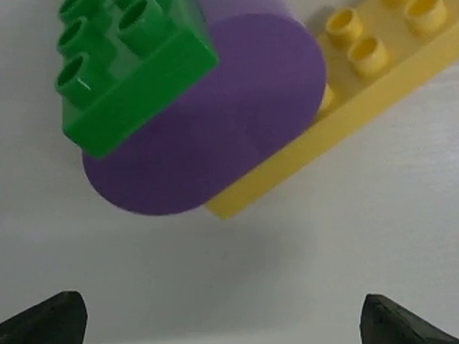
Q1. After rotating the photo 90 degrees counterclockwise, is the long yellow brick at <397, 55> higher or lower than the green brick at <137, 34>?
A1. Higher.

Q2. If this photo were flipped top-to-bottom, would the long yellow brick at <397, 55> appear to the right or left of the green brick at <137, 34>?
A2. Right.

